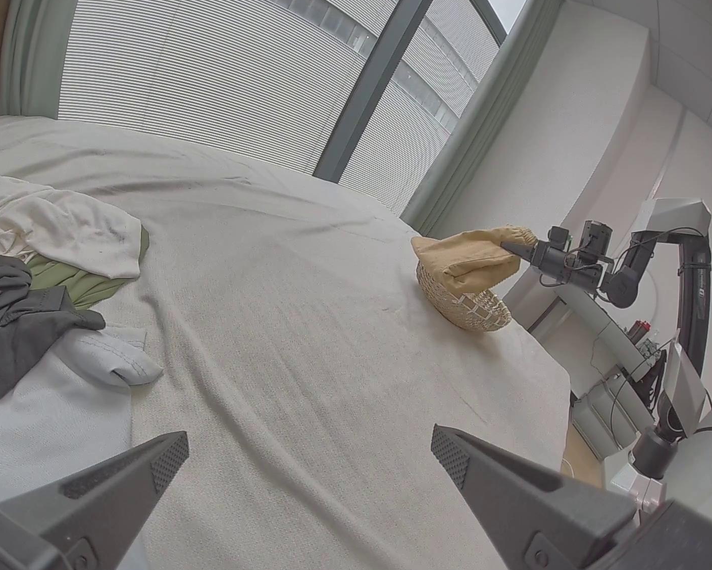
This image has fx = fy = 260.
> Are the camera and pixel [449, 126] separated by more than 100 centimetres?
Yes
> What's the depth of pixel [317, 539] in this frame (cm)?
14.3 centimetres
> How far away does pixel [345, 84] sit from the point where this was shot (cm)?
121.4 centimetres
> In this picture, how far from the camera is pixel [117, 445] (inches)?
4.3 inches
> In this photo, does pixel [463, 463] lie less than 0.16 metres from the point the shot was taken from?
Yes
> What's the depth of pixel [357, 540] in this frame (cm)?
15.6 centimetres
